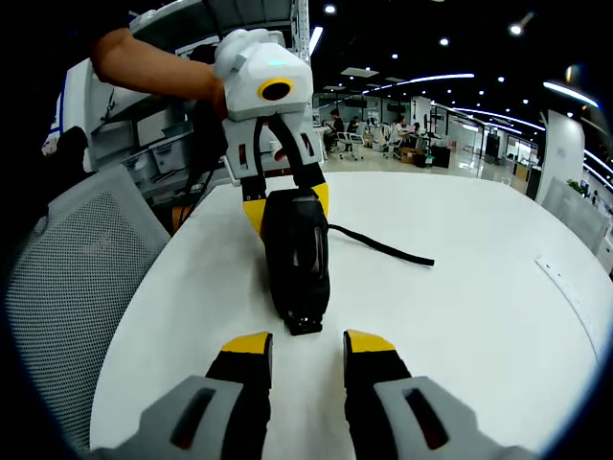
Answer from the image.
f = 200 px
Question: Has the surface at (274, 78) got more than 2 inches of space between it and the camera?
Answer: Yes

Question: Work out how far the surface at (389, 151) is from the camera's viewpoint.
Answer: Close to 175.9 inches.

Question: Which is closest to the camera between the surface at (165, 121) and the surface at (416, 229)?
Answer: I'd say the surface at (416, 229).

Question: Tell me how far it is between the surface at (293, 336) and the surface at (368, 267).
Answer: 4.2 inches or so.

Question: Give me the range from the camera to the surface at (154, 350).
Answer: The surface at (154, 350) sits about 4.5 inches away.

